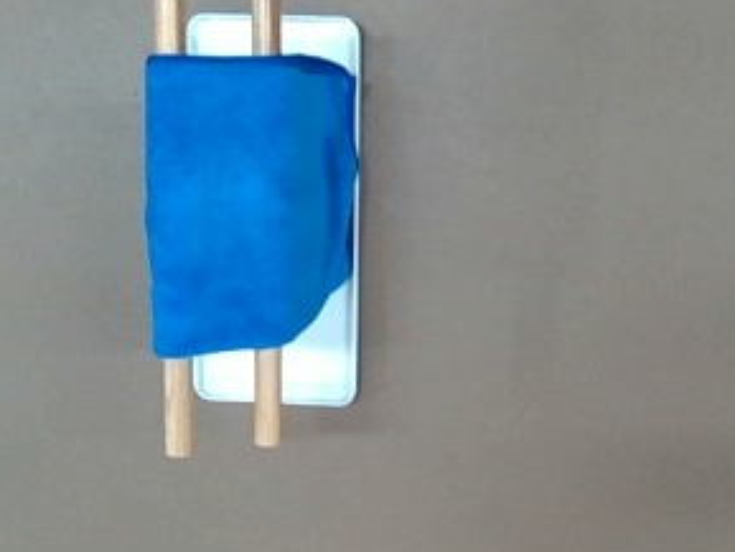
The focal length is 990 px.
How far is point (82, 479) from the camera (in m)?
0.668
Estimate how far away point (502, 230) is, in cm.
62.4
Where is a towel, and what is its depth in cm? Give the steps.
Pixel: (247, 133)
Edges: (251, 57), (251, 347)
Size in the image = 347 − 57 = 290 px
Real size ≈ 14.8 cm
Distance = focal length × real size / size in the image = 990 × 14.8 / 290 = 50.5 cm
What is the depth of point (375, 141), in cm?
61.8
